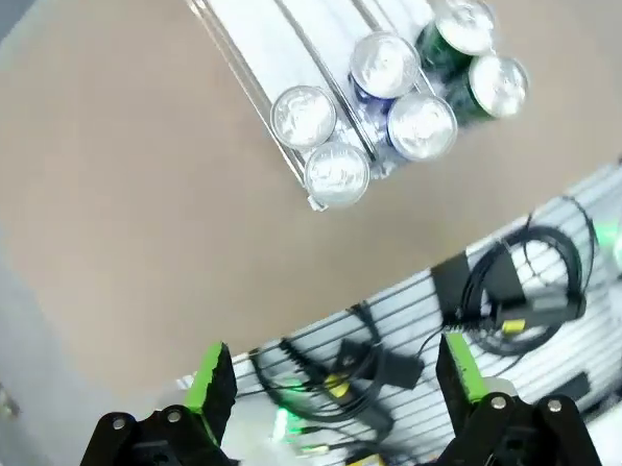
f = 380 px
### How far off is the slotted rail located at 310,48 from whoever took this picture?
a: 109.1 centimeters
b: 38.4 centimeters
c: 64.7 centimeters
b: 38.4 centimeters

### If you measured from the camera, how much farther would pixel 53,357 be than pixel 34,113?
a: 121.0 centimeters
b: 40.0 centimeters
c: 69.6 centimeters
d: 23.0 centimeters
a: 121.0 centimeters

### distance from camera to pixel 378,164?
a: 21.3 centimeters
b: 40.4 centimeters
b: 40.4 centimeters

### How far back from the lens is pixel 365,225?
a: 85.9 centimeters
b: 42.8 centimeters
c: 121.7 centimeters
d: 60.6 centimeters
b: 42.8 centimeters

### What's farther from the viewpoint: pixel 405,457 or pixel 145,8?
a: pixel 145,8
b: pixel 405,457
b: pixel 405,457

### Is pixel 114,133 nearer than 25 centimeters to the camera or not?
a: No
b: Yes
a: No

